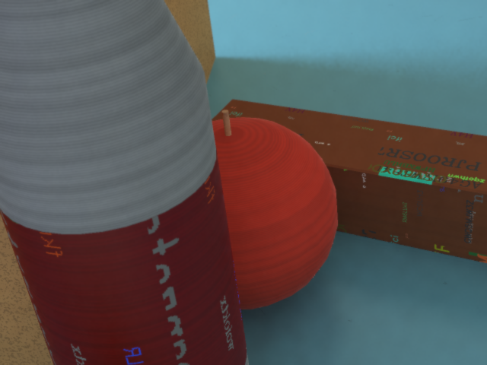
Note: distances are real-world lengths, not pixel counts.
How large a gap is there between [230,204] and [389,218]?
0.094 metres

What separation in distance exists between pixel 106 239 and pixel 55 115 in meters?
0.034

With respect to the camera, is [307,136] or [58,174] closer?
[58,174]

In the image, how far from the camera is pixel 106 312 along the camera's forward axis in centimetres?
19.9

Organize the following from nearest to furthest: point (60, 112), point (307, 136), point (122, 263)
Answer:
point (60, 112) → point (122, 263) → point (307, 136)

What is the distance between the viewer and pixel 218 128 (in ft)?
0.999

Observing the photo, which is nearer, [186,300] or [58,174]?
[58,174]

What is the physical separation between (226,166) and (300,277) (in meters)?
0.053

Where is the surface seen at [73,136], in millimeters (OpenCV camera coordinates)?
(-38, -10, 172)

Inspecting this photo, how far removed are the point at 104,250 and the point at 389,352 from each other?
0.148m

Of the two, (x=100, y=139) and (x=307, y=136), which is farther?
(x=307, y=136)

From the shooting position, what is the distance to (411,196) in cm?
33.0

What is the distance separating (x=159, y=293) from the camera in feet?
0.655

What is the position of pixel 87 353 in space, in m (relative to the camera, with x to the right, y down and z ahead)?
(-0.042, 0.047, 0.210)

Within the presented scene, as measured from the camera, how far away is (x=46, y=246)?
190 mm

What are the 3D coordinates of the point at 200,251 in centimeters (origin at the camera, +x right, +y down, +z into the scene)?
(-1.1, 1.8, 20.4)

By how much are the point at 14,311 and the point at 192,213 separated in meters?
0.108

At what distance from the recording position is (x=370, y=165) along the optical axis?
338 mm

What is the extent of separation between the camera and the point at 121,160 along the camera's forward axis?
0.579ft

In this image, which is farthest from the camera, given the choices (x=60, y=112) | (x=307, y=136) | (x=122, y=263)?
(x=307, y=136)

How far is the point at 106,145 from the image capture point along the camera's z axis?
6.82 inches

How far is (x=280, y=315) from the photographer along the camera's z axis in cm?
32.0
